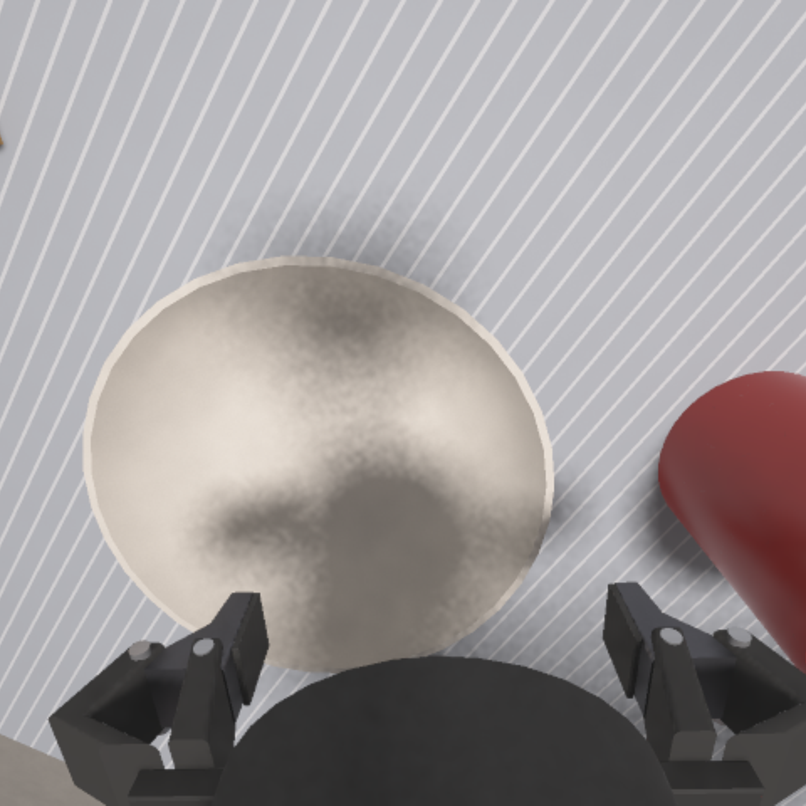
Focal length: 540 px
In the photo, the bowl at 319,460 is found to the left of the gripper.
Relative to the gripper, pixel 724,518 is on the right.
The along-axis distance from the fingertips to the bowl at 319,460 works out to 10.1 cm.
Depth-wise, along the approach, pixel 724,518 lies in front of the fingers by 4.9 cm.
